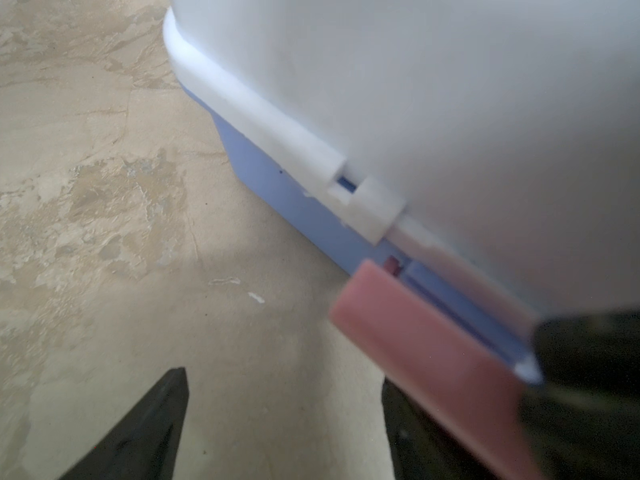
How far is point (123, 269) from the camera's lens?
139mm

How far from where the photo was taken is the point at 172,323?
0.132m

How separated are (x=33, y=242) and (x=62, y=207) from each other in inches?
0.96

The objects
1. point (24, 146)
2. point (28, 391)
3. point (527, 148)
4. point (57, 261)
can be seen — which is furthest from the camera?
point (24, 146)

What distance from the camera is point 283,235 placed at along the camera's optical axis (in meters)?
0.154

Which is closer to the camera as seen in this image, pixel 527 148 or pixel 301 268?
pixel 527 148

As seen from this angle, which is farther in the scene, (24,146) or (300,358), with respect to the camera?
(24,146)

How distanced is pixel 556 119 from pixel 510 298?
0.039m

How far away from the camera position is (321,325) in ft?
0.456

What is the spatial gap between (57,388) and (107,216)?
87mm

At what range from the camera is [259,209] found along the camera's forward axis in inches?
6.24

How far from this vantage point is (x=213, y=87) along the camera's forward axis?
0.281ft

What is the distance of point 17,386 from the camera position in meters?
0.115

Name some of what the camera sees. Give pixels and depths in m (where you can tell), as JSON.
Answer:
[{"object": "dusty pink latch", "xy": [424, 344]}, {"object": "white lid", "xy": [454, 83], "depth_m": 0.049}]

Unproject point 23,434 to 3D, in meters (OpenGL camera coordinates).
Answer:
(-0.138, -0.086, -0.109)

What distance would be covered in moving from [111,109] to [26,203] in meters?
0.081

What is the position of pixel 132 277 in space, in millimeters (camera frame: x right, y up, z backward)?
(-105, -19, -138)

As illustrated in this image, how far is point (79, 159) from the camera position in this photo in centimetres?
15.9
